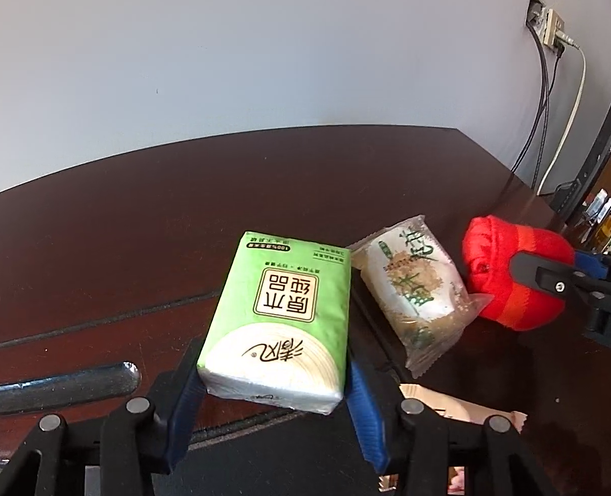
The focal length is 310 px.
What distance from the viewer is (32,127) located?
0.179 meters

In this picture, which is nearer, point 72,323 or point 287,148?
point 72,323

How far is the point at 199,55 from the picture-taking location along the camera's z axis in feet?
0.739

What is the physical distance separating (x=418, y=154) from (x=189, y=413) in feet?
1.114

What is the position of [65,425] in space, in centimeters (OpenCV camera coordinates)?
(-6.3, 4.8, 5.3)

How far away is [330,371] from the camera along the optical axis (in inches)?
3.75

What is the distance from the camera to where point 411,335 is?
0.141m

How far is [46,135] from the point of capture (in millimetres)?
193

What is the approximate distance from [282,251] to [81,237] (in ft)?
0.505

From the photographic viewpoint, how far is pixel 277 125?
1.036 ft

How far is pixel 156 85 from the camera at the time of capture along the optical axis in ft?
0.740

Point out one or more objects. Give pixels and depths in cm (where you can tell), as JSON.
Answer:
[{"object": "dark container", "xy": [270, 488], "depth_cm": 9.8}, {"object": "clear snack bag", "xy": [414, 288]}, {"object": "green tissue pack", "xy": [277, 316], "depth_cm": 10.6}, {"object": "pink-brown wrapper", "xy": [457, 415]}, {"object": "monitor", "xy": [609, 129]}, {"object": "chrome handle", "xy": [12, 390]}]

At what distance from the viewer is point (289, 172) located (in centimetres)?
25.8

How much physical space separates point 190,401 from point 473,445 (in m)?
0.084

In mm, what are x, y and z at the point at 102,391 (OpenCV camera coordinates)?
(-95, 68, 111)

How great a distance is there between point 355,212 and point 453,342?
122 mm

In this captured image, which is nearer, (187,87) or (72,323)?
(72,323)

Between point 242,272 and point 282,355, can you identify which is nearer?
point 282,355
